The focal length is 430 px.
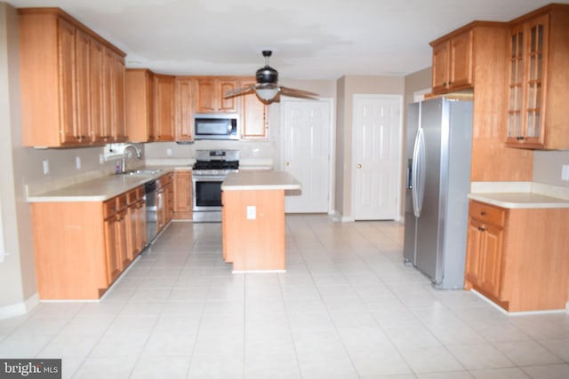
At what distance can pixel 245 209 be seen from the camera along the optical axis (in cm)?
437

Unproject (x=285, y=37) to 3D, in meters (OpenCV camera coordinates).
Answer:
(0.01, -1.55, 4.34)

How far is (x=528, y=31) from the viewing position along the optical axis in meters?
3.52

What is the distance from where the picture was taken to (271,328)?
3113 millimetres

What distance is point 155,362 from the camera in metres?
2.64

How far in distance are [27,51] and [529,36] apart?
4065mm

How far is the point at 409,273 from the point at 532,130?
5.83 feet

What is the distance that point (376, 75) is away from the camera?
22.6 ft

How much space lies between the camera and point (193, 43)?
4602 mm

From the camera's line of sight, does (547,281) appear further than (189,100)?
No

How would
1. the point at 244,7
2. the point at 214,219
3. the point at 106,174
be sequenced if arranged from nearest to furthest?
the point at 244,7 → the point at 106,174 → the point at 214,219

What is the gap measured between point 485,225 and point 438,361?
1.44 metres

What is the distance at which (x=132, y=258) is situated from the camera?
4410mm

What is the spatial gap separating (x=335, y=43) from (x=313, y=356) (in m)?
3.27

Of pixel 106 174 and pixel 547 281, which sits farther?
pixel 106 174

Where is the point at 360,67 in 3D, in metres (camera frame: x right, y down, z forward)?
(1.09, -1.76, 6.10)

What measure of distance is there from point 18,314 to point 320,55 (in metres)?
4.14

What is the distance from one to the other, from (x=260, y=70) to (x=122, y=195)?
189 cm

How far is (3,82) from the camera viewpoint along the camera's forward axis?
316cm

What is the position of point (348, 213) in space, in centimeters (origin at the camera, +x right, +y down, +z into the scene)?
(107, 40, 713)

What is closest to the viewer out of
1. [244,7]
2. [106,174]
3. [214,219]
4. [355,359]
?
[355,359]

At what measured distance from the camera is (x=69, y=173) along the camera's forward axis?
4.32 m

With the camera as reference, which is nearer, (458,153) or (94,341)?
(94,341)
